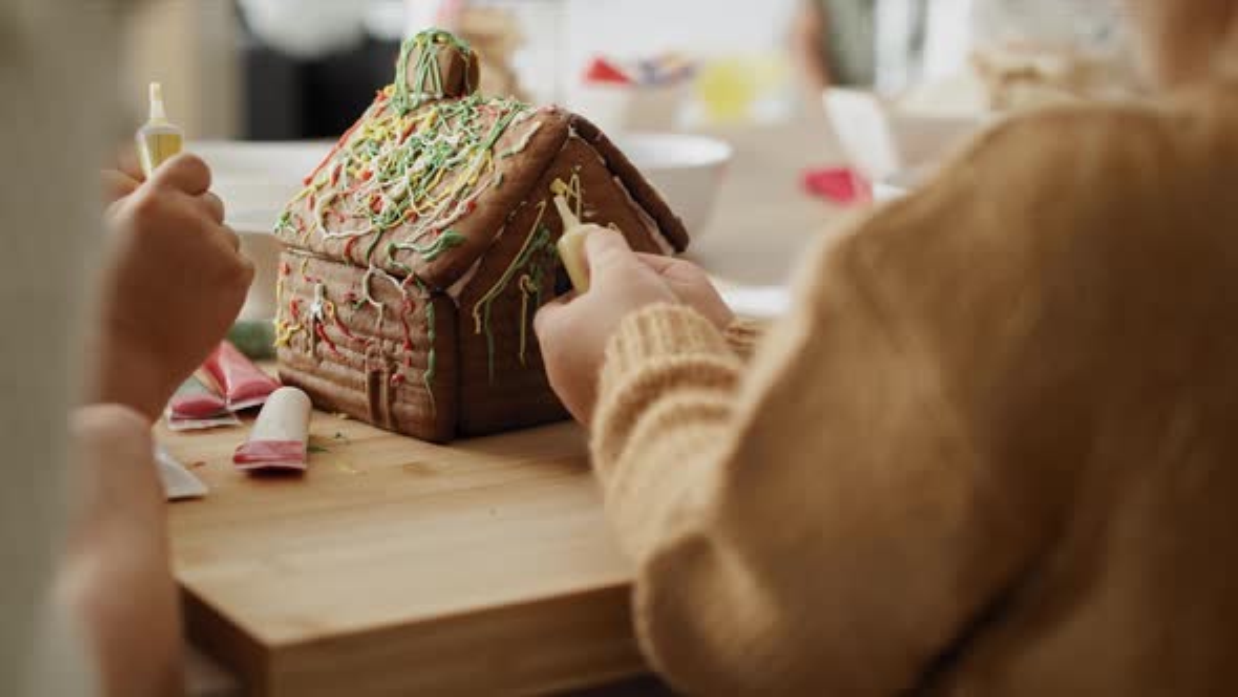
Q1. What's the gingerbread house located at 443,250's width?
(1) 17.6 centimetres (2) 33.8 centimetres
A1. 1

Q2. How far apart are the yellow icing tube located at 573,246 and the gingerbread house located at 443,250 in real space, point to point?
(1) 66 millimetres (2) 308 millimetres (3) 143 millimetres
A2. 1

